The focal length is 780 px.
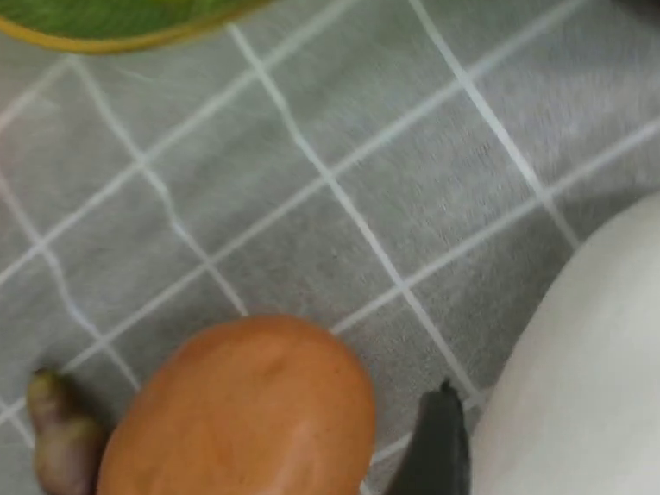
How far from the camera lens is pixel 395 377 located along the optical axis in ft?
0.761

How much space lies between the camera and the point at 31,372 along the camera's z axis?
0.283 meters

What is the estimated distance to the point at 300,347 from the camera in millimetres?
197

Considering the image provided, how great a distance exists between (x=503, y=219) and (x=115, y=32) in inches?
4.45

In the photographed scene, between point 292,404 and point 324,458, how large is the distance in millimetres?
16

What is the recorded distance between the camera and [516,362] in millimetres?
187

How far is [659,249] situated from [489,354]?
0.222 ft

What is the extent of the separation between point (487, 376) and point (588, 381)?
55 millimetres

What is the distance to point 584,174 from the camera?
0.663 feet

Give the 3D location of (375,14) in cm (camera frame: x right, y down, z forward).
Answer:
(1.3, -6.4, 21.7)

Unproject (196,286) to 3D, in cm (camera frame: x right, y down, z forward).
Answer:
(-4.2, 1.3, 25.2)

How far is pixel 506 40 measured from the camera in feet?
0.672

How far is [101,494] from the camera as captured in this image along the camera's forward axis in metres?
0.214

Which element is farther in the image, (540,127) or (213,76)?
(213,76)

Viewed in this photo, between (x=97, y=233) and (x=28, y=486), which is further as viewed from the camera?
(x=28, y=486)

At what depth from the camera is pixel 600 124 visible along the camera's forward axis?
0.199m

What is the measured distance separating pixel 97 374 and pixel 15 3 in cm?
12.1

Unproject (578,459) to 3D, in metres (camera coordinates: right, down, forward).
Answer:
(0.055, 0.047, 0.170)

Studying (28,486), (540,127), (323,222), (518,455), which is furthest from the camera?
(28,486)

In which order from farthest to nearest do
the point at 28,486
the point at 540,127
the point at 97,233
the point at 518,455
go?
the point at 28,486 > the point at 97,233 > the point at 540,127 > the point at 518,455

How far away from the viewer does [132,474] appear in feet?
0.665

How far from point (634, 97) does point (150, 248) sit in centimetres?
15.2
